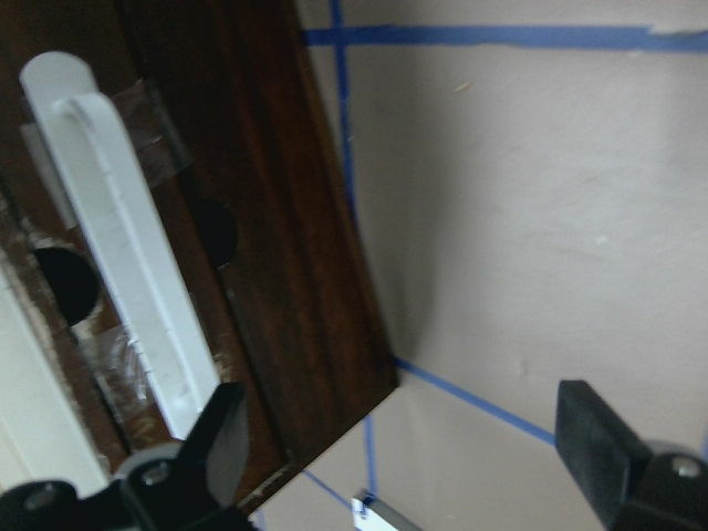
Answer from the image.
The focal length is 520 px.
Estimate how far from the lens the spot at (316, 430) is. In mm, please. About 345 mm.
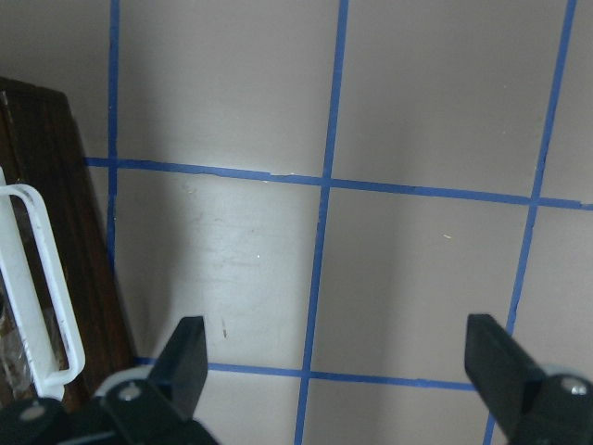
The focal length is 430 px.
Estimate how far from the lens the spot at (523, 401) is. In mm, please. About 108 mm.
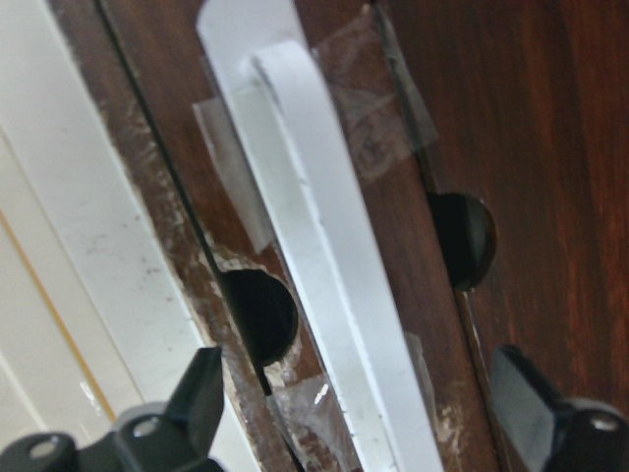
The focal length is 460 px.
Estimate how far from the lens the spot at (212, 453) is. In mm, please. About 81 mm.
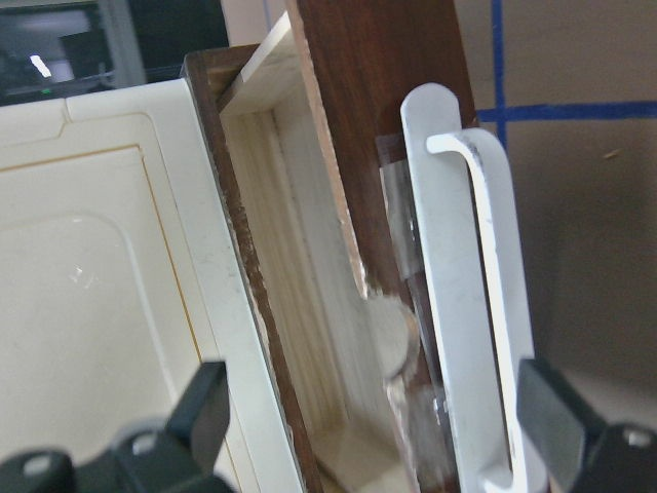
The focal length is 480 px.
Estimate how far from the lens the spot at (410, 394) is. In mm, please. About 206 mm.
